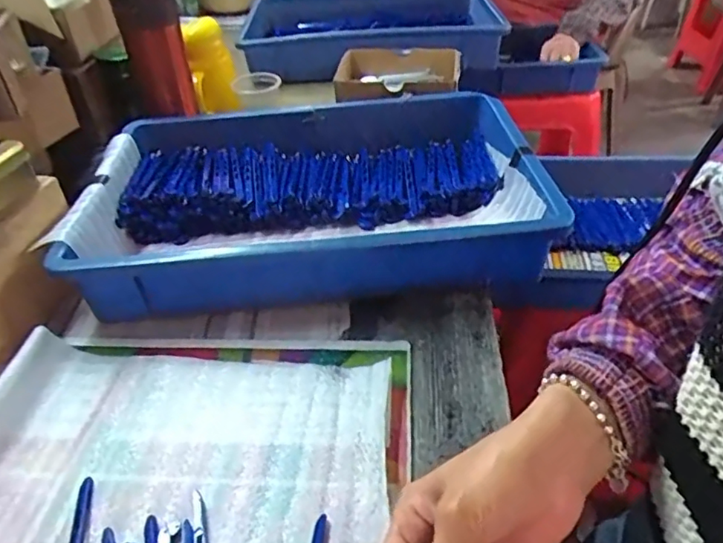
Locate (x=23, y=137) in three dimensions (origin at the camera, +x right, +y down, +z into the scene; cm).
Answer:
(-31.3, -12.3, 53.5)

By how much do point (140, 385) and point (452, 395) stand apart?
0.24m

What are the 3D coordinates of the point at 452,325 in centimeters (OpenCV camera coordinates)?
(7.8, 4.6, 49.4)

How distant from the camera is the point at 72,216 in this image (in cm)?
48.9

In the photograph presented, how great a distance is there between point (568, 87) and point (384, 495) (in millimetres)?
1075

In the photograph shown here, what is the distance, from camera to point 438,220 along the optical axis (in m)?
0.60

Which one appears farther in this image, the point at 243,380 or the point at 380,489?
the point at 243,380

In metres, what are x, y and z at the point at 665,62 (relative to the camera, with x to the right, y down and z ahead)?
(1.282, -0.883, 2.437)

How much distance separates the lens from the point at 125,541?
1.177ft

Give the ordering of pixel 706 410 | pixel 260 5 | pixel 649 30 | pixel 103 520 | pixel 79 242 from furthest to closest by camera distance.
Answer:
pixel 649 30
pixel 260 5
pixel 79 242
pixel 103 520
pixel 706 410

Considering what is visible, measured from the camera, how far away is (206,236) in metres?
0.58

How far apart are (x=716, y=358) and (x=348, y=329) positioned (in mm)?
286

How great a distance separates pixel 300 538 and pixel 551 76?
1105 millimetres

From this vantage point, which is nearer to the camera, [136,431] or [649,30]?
[136,431]

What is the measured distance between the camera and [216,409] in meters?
0.43

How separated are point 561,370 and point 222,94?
66.0cm

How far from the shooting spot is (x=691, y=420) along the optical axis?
11.00 inches

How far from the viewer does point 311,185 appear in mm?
627

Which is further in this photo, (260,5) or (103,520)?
(260,5)

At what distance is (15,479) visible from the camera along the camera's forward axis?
38.9 cm

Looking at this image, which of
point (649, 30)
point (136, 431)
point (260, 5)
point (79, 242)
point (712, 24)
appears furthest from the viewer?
point (649, 30)

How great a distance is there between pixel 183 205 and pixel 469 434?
1.157 ft

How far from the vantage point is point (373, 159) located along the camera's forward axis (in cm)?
67.9
